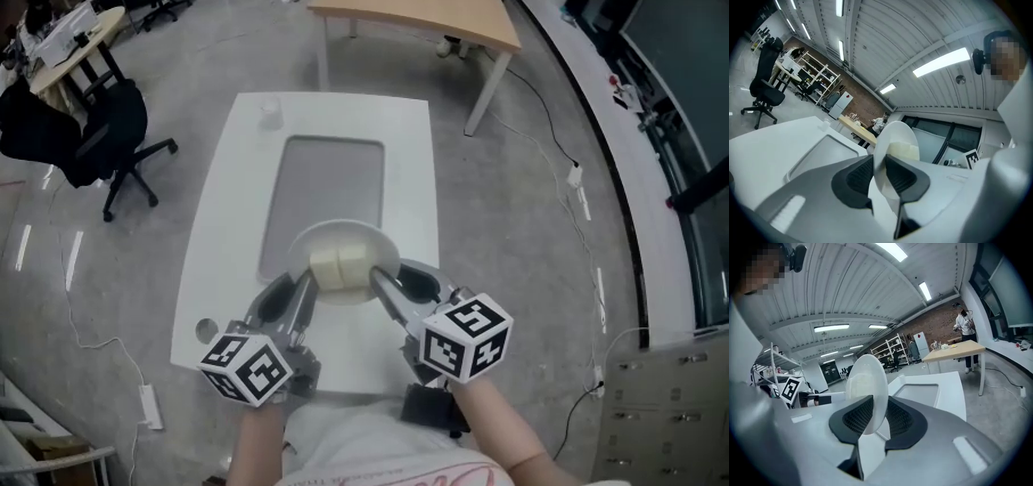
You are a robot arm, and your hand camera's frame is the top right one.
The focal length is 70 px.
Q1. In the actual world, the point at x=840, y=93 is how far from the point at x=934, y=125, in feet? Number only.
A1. 14.8

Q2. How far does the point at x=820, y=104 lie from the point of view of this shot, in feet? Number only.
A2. 9.7

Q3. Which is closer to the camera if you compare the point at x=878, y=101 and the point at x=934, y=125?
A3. point at x=934, y=125

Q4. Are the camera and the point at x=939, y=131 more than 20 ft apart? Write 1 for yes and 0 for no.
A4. 0

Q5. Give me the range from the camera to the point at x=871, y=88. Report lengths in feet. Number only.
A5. 12.9

